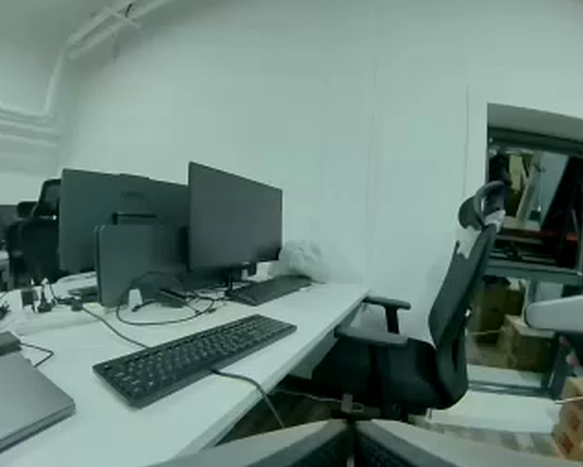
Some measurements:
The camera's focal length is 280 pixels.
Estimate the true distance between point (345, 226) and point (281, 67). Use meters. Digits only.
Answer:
1.169
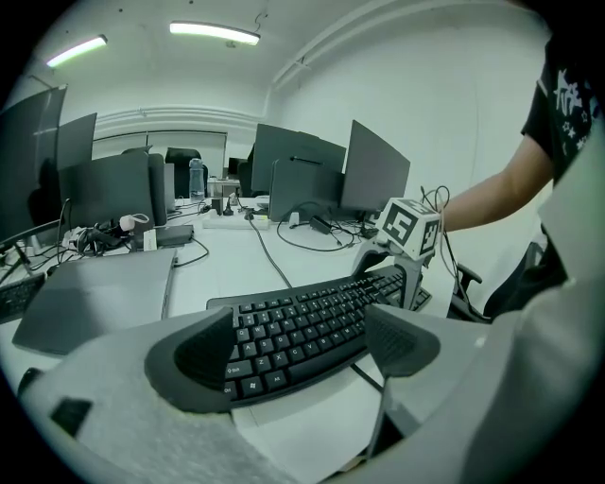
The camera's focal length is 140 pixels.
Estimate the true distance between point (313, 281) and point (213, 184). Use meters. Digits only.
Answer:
2.850
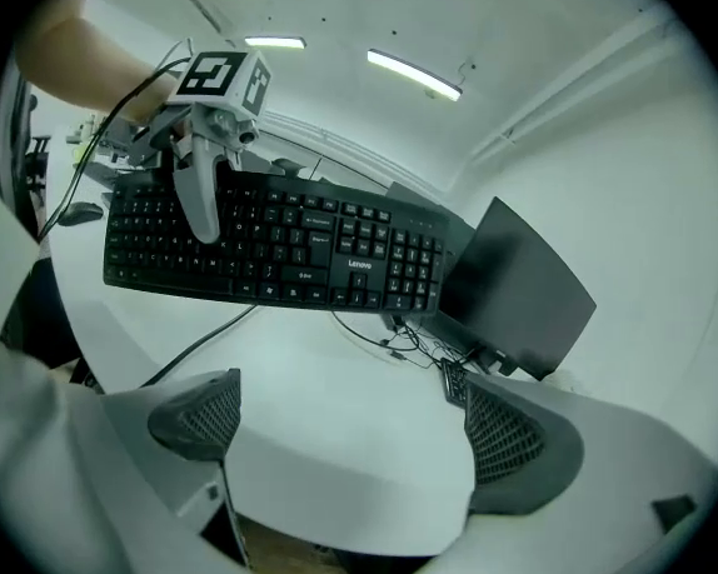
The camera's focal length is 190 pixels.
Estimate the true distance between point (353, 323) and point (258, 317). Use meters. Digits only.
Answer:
0.228
